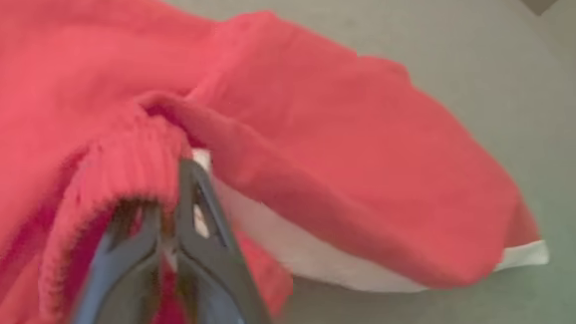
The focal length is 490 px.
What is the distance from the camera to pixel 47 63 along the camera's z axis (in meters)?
0.165

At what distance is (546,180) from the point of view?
0.392 m

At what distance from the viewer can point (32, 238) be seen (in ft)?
0.374

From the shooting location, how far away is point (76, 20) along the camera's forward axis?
0.186m

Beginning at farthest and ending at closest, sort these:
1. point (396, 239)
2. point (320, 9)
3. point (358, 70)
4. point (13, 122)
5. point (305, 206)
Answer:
point (320, 9), point (358, 70), point (396, 239), point (305, 206), point (13, 122)

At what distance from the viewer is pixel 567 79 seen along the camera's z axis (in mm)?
554

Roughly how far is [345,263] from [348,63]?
0.098 m

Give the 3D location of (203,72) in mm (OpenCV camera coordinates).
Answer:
(-35, -38, 202)

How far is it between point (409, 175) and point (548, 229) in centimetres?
17.2

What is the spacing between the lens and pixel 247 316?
71 mm

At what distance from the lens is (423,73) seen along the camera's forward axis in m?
0.373

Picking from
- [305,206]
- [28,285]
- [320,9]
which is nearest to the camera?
[28,285]

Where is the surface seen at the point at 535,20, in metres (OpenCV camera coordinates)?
(0.286, -0.168, 0.641)

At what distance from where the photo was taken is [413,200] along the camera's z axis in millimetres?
227

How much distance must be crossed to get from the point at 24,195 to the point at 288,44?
0.143 meters

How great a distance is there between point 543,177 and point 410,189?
20.4 centimetres

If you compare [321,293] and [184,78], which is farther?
[321,293]

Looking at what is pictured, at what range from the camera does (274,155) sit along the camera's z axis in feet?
0.546

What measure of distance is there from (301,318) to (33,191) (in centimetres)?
12.8

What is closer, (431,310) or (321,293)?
(321,293)

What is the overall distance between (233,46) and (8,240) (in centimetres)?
13.3

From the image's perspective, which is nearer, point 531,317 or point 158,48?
point 158,48

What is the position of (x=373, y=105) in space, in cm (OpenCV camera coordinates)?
(3.9, -2.7, 24.5)
